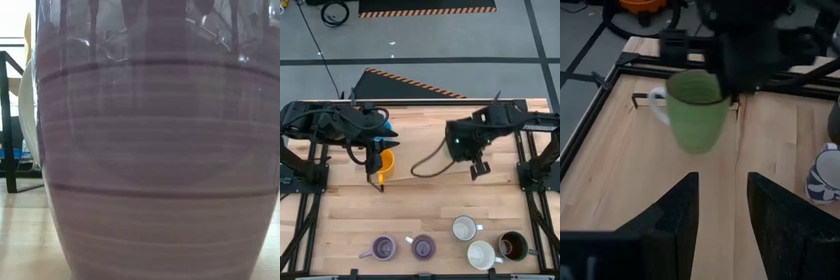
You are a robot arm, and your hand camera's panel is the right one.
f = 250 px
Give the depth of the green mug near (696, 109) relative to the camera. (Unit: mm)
303 mm
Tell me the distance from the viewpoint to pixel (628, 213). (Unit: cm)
53.1 cm
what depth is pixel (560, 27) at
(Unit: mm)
2450 mm
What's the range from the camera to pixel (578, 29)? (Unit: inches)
95.0 in
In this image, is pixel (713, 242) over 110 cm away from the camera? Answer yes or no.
no
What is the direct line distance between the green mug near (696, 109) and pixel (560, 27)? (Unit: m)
2.742 m
